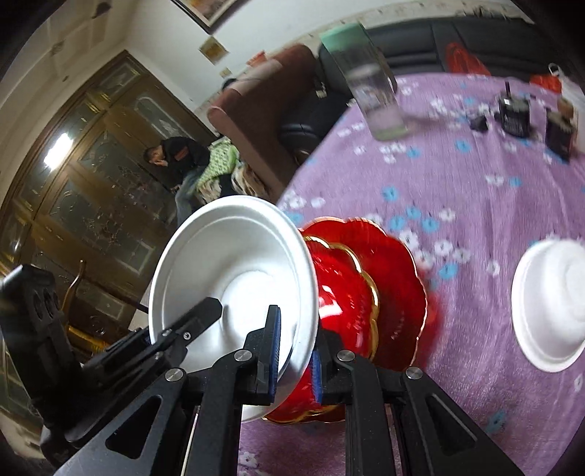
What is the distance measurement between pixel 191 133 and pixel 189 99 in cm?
51.0

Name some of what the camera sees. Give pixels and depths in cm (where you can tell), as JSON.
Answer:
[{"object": "red plate", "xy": [384, 293], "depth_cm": 19.8}, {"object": "tall bottle", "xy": [373, 84], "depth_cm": 23.9}, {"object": "upturned white bowl", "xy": [548, 304]}]

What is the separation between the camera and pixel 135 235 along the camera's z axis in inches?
92.65

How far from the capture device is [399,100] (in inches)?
14.00

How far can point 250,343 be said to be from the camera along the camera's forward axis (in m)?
0.089

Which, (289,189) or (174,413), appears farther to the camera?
(289,189)

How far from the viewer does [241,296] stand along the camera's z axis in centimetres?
15.5

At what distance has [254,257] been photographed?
150 millimetres

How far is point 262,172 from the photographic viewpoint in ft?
4.514

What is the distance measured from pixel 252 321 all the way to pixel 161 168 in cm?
299.5

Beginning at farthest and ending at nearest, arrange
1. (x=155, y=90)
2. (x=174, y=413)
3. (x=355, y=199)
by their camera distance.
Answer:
(x=155, y=90), (x=355, y=199), (x=174, y=413)

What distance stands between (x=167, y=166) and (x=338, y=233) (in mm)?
2330

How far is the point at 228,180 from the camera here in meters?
1.673

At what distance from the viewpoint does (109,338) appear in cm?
72.3

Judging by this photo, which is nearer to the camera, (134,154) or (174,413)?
(174,413)

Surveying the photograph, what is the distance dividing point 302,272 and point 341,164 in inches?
11.85

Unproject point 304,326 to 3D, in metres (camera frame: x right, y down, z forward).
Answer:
(0.006, 0.030, 0.087)

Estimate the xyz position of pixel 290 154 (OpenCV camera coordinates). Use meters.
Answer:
(0.008, -0.628, 1.347)
